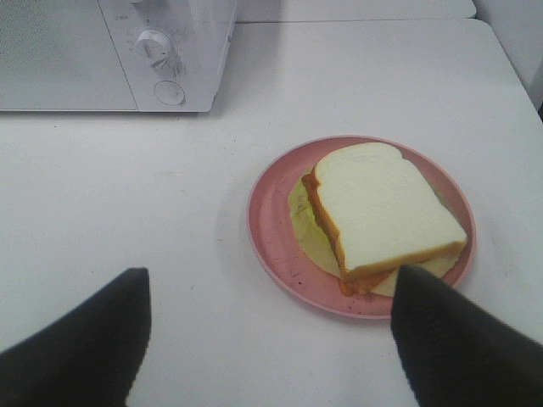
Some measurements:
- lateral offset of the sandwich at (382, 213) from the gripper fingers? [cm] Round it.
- 10 cm to the right
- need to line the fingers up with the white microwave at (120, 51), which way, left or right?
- left
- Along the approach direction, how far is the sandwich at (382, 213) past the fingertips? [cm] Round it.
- 23 cm
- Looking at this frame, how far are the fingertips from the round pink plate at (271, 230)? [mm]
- 301 mm
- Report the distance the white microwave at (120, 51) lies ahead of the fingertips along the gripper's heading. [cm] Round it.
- 39 cm
